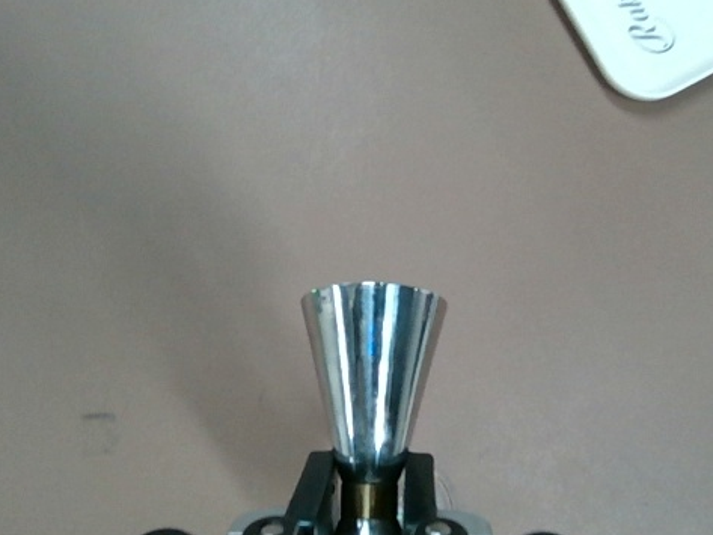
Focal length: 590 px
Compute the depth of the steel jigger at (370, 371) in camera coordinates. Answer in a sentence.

It's 138 millimeters away.

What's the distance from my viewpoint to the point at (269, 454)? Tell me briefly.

Looks like 356 millimeters.

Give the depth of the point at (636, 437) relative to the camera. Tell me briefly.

Roughly 349 millimeters from the viewpoint.

